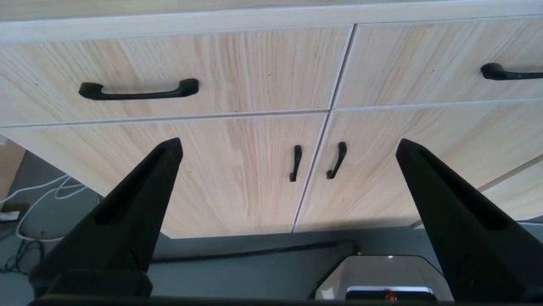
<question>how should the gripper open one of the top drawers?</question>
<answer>grip the black handle, pull straight out</answer>
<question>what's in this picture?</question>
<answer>A light wood cabinet with drawers above doors, all with black handles, seen between two black gripper fingers, with cables on the grey floor to the left.</answer>
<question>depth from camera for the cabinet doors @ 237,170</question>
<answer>Its depth is about 521 mm.</answer>
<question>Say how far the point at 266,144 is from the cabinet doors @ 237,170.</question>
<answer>Best guess: 105 mm.</answer>
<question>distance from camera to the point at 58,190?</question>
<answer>It's about 1083 mm away.</answer>
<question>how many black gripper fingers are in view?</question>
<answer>two</answer>
